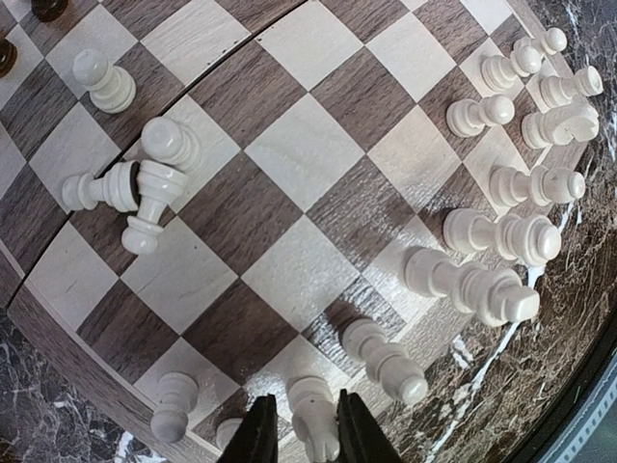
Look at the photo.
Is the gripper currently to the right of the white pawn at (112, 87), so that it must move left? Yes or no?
Yes.
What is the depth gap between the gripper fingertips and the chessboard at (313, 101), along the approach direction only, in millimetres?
55
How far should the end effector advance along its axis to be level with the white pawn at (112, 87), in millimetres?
34
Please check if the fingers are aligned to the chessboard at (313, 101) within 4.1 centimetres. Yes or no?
No.
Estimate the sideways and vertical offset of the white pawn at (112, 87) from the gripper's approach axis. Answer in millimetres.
62 to the left, then 94 up
